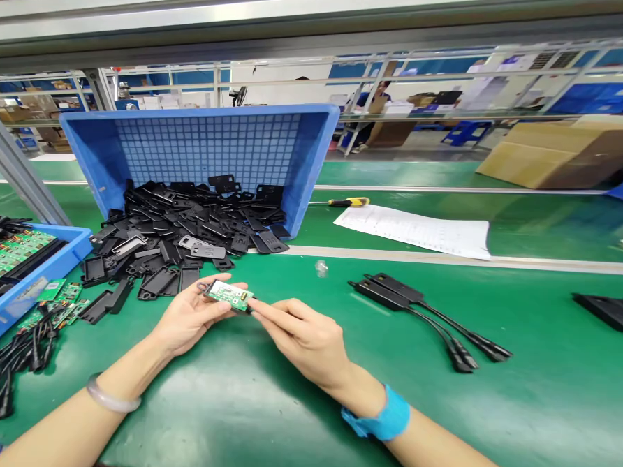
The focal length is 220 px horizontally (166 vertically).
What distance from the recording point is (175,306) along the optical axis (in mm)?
251

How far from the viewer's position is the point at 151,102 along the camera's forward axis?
2.35m

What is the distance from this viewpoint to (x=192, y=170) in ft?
1.73

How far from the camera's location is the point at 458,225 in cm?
82.3

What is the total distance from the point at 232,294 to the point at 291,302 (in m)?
0.07

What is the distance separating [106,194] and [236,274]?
395mm

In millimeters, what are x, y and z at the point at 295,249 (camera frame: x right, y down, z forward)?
(-33, 47, 544)

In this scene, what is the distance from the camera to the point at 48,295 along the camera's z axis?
228 mm

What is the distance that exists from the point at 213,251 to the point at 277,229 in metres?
0.19

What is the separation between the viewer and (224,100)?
3.08 meters

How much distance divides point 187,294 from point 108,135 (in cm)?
50.6

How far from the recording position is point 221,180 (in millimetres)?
571

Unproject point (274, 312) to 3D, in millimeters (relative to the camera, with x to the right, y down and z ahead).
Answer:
(-38, 119, 261)

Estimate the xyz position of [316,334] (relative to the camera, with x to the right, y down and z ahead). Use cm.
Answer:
(0.3, 13.0, 24.5)

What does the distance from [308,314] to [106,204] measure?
1.664 ft

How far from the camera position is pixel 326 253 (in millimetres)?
551

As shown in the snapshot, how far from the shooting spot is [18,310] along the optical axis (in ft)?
0.64
